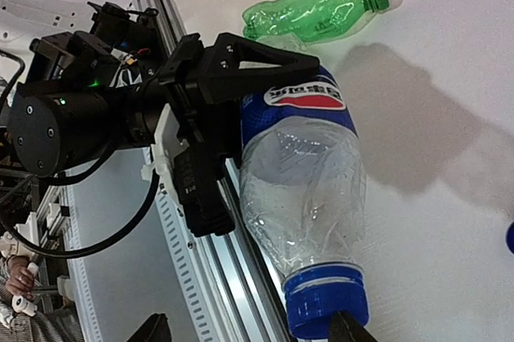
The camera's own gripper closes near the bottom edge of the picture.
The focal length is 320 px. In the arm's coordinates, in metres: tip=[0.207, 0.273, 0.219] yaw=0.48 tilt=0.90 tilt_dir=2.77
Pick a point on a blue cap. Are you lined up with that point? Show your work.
Blue cap: pixel (321, 291)
Spot straight below the gripper: (401, 257)
Offset right in the image ≈ 0.016 m (measured in the arm's xy plane; from this camera angle, the point appears left of the landing spot)
Offset up in the image ≈ 0.012 m (measured in the arm's xy plane; from this camera angle, the point appears below the landing spot)
Image right, in the arm's axes = (cos(yaw), sin(yaw)) = (cos(0.48), sin(0.48)) = (0.887, 0.462)
Image up, in the arm's axes = (-sin(yaw), cos(yaw)) = (-0.462, 0.887)
Move = offset right × image right + offset up × image up = 0.016 × (0.887, 0.462) + 0.012 × (-0.462, 0.887) = (0.009, 0.018) m
Target = tip + move = (0.207, 0.273) + (0.009, 0.018) = (0.216, 0.291) m
Distance to move = √(0.009² + 0.018²) = 0.02012 m
Lined up (within 0.02 m)? 0.02012 ≥ 0.02, so no
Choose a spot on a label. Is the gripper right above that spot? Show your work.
Label: pixel (315, 99)
Spot straight below the gripper: (401, 257)
Offset right in the image ≈ -0.008 m
Offset up in the image ≈ 0.102 m
Image right, in the arm's axes = (cos(yaw), sin(yaw)) = (cos(0.48), sin(0.48)) = (0.887, 0.462)
Image up, in the arm's axes = (-sin(yaw), cos(yaw)) = (-0.462, 0.887)
Move = offset right × image right + offset up × image up = -0.008 × (0.887, 0.462) + 0.102 × (-0.462, 0.887) = (-0.054, 0.087) m
Target = tip + move = (0.207, 0.273) + (-0.054, 0.087) = (0.153, 0.360) m
Distance to move = √((-0.054)² + 0.087²) = 0.102 m
Lined up (within 0.02 m)? 0.102 ≥ 0.02, so no
